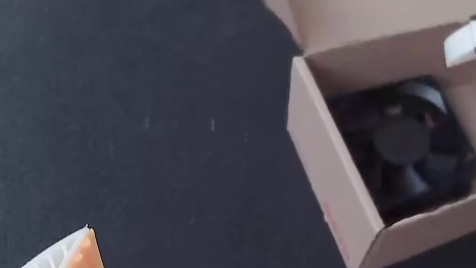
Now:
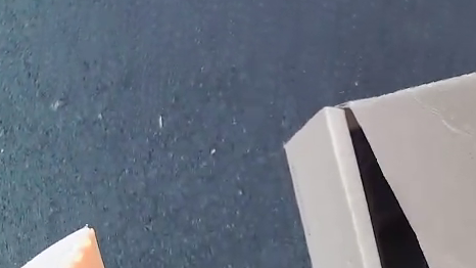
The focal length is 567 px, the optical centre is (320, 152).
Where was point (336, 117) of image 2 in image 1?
[303, 65]
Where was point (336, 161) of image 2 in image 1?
[303, 81]
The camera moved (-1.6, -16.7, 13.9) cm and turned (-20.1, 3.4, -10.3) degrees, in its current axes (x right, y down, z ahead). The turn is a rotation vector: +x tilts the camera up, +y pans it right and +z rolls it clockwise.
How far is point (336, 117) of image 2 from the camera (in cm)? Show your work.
In image 1: (303, 65)
Lens distortion: small
Corrected for the turn = (303, 65) rotated by (20.1, -3.4, 10.3) degrees = (302, -165)
Parallax in y = -165 - 117 = -282 px
Pixels from centre = -165 - 152 = -317 px
Depth = (focal length · move down - pixels from centre · move ahead) / parallax = (567 · (-16.7) - (-317) · 13.9) / (-282) = (-9468.9 - (-4406.3)) / (-282) = -5062.6 / (-282) = 18.0 cm
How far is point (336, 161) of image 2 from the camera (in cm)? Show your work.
In image 1: (303, 81)
Lens distortion: small
Corrected for the turn = (303, 81) rotated by (20.1, -3.4, 10.3) degrees = (299, -145)
Parallax in y = -145 - 161 = -306 px
Pixels from centre = -145 - 152 = -297 px
Depth = (focal length · move down - pixels from centre · move ahead) / parallax = (567 · (-16.7) - (-297) · 13.9) / (-306) = (-9468.9 - (-4128.3)) / (-306) = -5340.6 / (-306) = 17.5 cm
